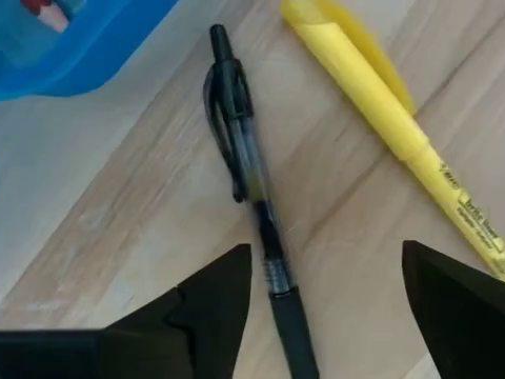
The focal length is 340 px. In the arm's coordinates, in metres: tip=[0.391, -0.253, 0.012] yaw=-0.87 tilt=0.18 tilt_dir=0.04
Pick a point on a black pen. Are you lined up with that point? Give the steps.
Black pen: pixel (253, 195)
Where the gripper would land: (317, 241)
Error right in the image ≈ -0.021 m
Error up in the image ≈ 0.018 m
Image right, in the arm's axes = (cos(yaw), sin(yaw)) = (cos(-0.87), sin(-0.87)) = (0.645, -0.764)
Image up, in the arm's axes = (-sin(yaw), cos(yaw)) = (0.764, 0.645)
Move = error right × image right + error up × image up = -0.021 × (0.645, -0.764) + 0.018 × (0.764, 0.645) = (0.000, 0.028) m
Target = tip + move = (0.391, -0.253) + (0.000, 0.028) = (0.391, -0.225) m
Distance to move = √(0.000² + 0.028²) = 0.028 m
Lined up (within 0.02 m)? 0.028 ≥ 0.02, so no
